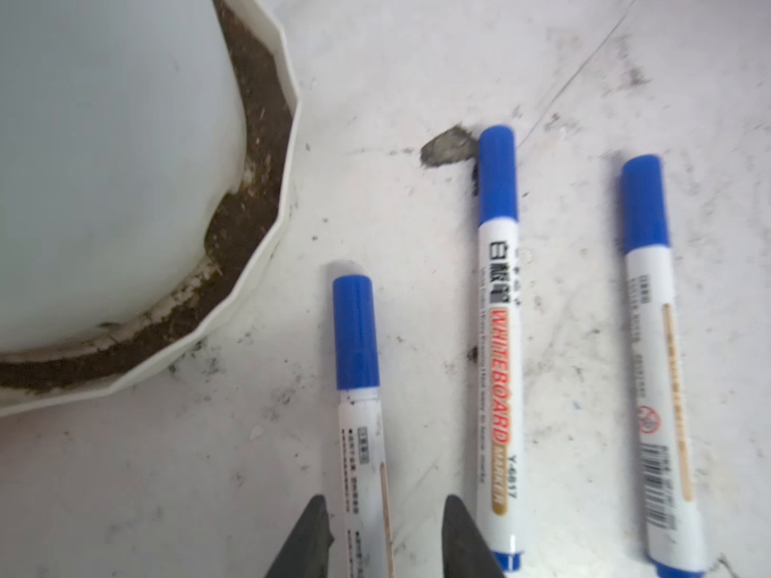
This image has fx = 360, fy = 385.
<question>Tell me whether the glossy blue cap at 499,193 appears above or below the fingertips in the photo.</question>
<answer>In the photo, the glossy blue cap at 499,193 is above the fingertips.</answer>
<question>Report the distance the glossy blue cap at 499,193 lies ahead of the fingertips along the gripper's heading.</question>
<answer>7 cm.</answer>
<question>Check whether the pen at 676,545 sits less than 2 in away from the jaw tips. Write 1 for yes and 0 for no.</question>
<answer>0</answer>
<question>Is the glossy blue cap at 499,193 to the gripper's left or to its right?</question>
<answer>The answer is right.</answer>
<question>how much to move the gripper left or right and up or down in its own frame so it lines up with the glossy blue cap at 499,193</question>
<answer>Shift 4 cm to the right and 7 cm up.</answer>
